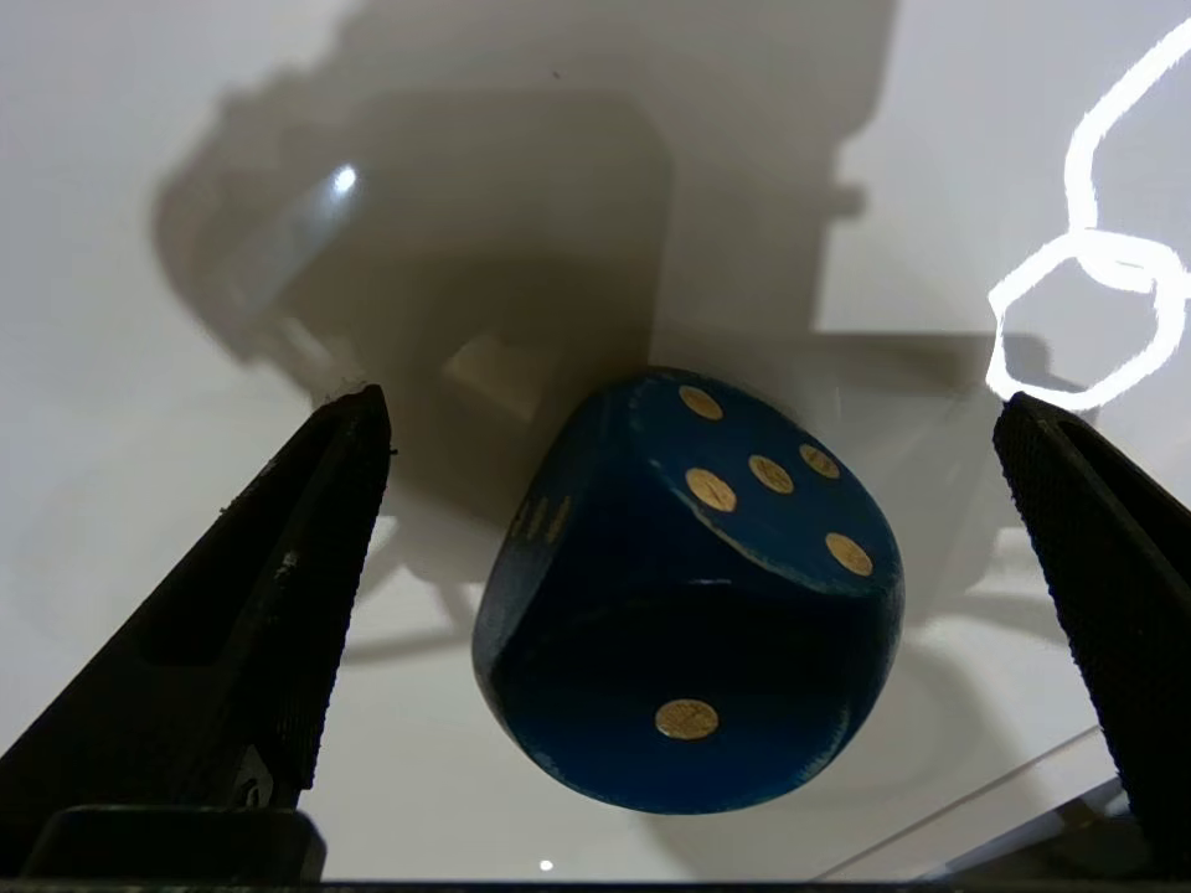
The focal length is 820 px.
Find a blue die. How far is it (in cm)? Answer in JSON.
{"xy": [691, 612], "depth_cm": 10.1}
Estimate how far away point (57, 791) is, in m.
0.068
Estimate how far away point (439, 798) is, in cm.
21.5
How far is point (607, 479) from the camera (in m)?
0.110
